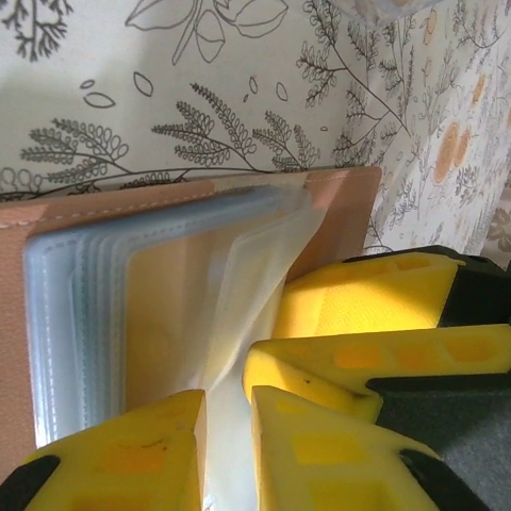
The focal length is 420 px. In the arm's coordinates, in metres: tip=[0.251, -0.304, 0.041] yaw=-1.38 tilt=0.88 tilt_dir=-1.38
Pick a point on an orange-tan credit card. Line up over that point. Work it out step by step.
Orange-tan credit card: pixel (160, 309)
Spot straight below the gripper: (177, 375)
Offset right in the picture ≈ -0.004 m
Offset up in the picture ≈ 0.022 m
Picture right, in the arm's axes = (cos(yaw), sin(yaw)) = (cos(-1.38), sin(-1.38)) = (0.190, -0.982)
Picture up, in the arm's axes = (-sin(yaw), cos(yaw)) = (0.982, 0.190)
Move = offset right * picture right + offset up * picture up = -0.004 * (0.190, -0.982) + 0.022 * (0.982, 0.190) = (0.021, 0.008) m
Target = tip + move = (0.251, -0.304) + (0.021, 0.008) = (0.272, -0.296) m
Distance to move = sqrt(0.021^2 + 0.008^2) = 0.022 m
Lined up before the move (within 0.02 m)? 0.022 >= 0.02, so no
